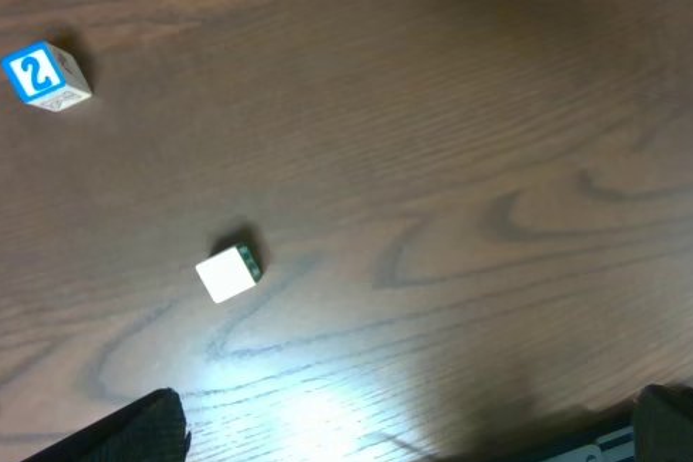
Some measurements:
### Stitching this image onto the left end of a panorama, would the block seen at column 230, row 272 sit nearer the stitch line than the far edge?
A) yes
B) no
B) no

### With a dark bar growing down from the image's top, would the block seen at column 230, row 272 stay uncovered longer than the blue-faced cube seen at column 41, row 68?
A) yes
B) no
A) yes

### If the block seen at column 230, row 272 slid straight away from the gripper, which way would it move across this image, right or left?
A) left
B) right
A) left

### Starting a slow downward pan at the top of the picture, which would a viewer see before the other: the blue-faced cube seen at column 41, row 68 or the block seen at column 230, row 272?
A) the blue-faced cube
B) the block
A) the blue-faced cube

